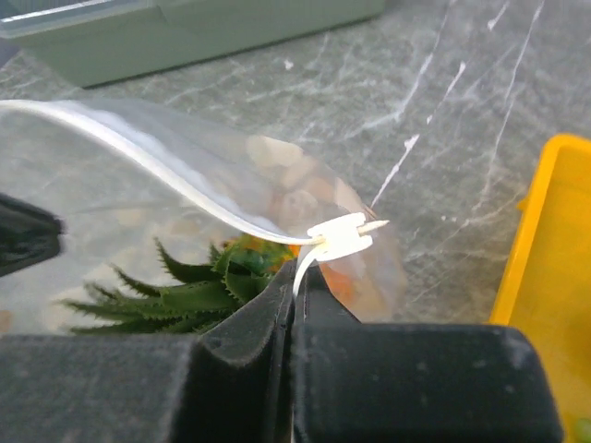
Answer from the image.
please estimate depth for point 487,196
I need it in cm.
40.6 cm
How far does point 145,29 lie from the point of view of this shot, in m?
0.424 m
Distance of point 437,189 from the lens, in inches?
16.3 in
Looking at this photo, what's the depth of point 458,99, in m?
0.445 m
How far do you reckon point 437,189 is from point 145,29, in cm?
34.9 cm
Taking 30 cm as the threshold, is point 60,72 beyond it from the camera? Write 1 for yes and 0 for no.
1
